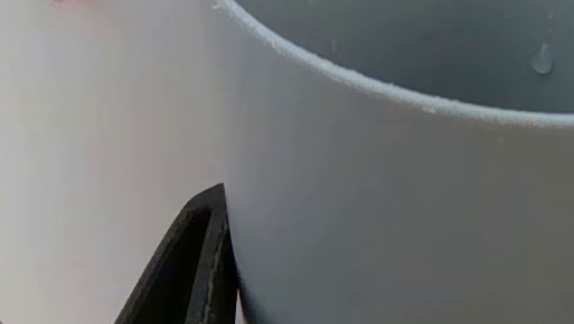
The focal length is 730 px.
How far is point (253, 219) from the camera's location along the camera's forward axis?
0.093m

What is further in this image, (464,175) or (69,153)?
(69,153)

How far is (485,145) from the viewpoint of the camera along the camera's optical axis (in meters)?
0.064

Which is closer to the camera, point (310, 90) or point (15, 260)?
point (310, 90)

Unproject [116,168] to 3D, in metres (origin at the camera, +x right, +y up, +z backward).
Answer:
(-0.036, -0.002, -0.159)

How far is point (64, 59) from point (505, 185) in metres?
0.102

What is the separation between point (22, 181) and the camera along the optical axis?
0.555ft

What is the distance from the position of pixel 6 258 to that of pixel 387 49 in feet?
0.395

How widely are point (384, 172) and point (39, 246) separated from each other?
0.133 m

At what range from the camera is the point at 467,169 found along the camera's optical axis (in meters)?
0.066

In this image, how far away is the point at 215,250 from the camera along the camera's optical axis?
10.8 cm

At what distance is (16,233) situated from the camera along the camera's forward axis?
0.183 meters

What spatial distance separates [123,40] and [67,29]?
0.40 inches

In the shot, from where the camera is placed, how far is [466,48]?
125mm

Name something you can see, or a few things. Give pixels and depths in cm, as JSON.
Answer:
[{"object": "cup", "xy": [471, 218], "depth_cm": 7.0}]

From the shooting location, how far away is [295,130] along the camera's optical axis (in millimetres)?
75

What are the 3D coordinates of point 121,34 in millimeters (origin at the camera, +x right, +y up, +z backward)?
(-30, 23, -140)

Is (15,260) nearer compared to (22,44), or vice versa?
(22,44)
